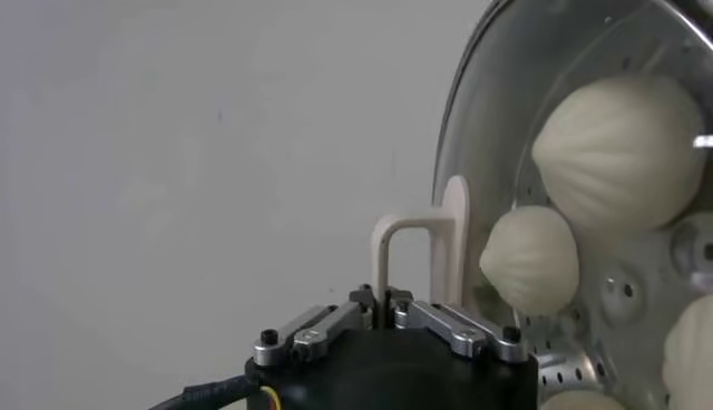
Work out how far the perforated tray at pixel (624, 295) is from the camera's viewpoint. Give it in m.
~0.206 m
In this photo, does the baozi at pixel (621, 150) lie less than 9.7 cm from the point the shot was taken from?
no
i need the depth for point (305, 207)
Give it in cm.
~48.9 cm
